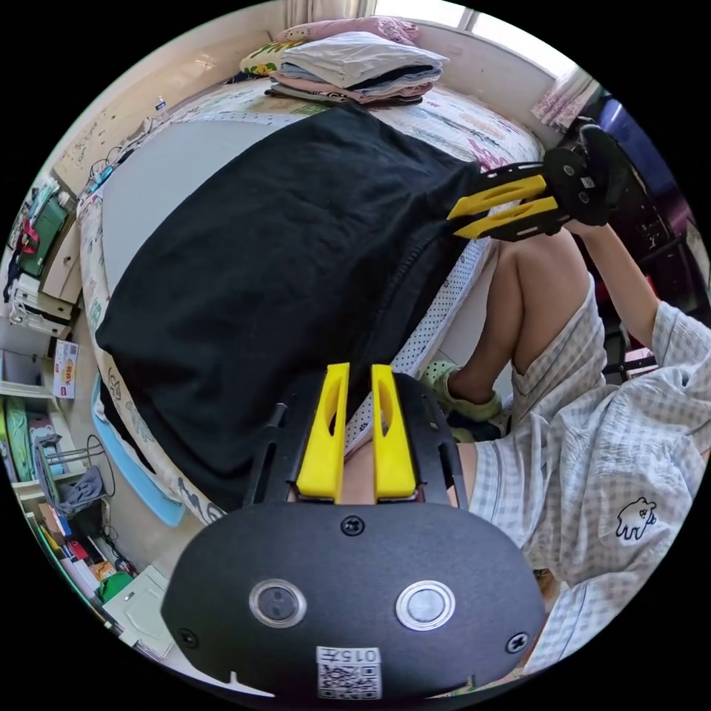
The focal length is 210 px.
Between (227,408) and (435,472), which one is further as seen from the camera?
(227,408)

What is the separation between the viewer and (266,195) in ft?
0.578

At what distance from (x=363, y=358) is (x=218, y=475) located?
0.164m

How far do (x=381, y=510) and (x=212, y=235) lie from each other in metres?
0.268

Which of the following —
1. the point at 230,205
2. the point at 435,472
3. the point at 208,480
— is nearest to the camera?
the point at 435,472

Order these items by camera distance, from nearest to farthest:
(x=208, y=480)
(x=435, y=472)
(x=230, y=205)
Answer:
(x=435, y=472)
(x=208, y=480)
(x=230, y=205)

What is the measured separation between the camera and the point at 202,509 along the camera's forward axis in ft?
0.488

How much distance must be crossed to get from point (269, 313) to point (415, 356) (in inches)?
5.56

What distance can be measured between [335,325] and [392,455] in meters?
0.123

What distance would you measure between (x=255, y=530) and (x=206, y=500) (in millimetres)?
194

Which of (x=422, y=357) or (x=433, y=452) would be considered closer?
(x=433, y=452)

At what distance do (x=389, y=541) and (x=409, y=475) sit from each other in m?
0.026

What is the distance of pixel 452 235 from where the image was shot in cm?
18.8

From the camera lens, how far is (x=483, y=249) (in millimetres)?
238

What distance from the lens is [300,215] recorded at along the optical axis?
0.176 meters

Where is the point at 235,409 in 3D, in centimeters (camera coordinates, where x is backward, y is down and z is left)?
(-15.3, 3.9, 10.3)

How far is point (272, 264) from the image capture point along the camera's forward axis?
169mm

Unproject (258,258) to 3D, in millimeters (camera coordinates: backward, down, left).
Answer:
(-168, -98, 95)

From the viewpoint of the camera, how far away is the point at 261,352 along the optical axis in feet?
0.527

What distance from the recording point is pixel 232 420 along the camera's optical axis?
0.493 ft

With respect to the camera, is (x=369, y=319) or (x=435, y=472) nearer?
(x=435, y=472)

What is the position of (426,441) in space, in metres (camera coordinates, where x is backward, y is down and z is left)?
(-0.074, 0.030, -0.026)

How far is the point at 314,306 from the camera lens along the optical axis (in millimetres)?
168
